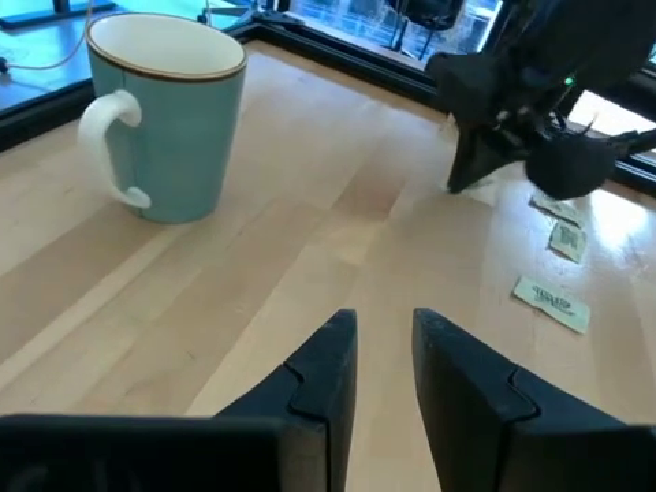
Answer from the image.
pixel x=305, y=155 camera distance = 447 mm
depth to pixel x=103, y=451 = 36 mm
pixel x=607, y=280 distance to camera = 413 mm
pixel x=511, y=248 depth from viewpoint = 415 mm
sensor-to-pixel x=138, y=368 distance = 241 mm
